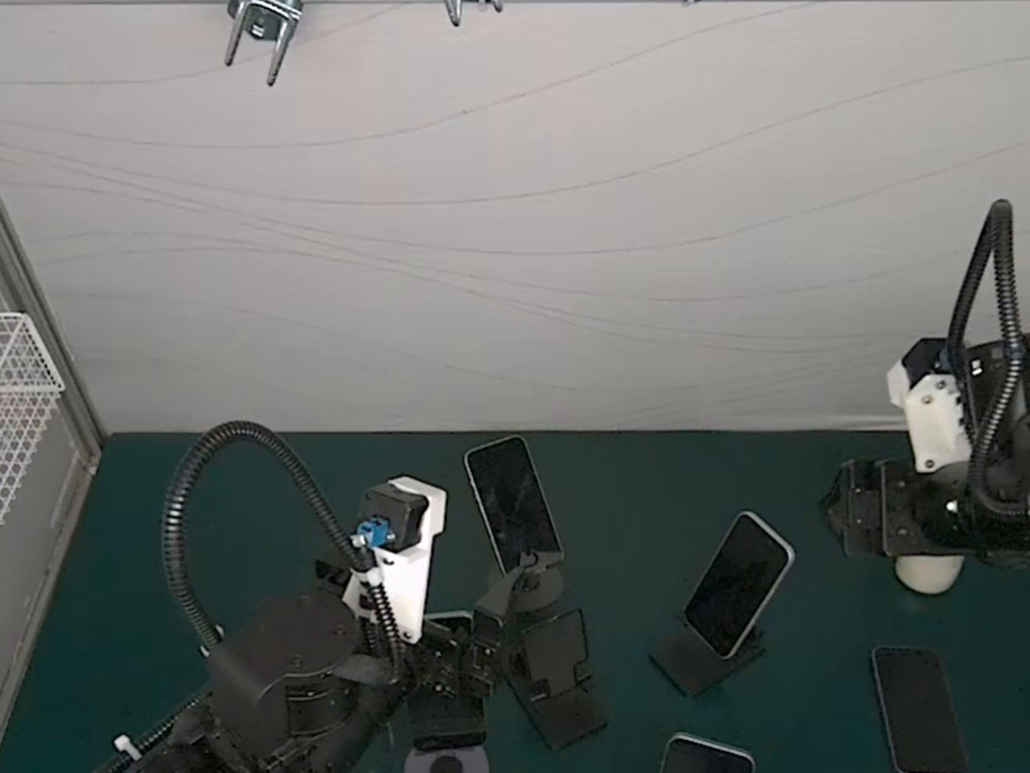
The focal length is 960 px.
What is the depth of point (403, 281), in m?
1.100
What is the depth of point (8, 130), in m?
0.947
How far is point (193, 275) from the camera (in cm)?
107.9
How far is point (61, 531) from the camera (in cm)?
119.3
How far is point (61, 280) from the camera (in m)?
1.080
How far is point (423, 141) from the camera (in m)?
0.956
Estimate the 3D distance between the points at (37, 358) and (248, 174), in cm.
32.2
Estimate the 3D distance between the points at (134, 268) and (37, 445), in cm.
37.0
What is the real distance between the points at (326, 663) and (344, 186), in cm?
69.0
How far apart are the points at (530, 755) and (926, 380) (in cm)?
52.3
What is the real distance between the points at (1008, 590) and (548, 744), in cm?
56.2
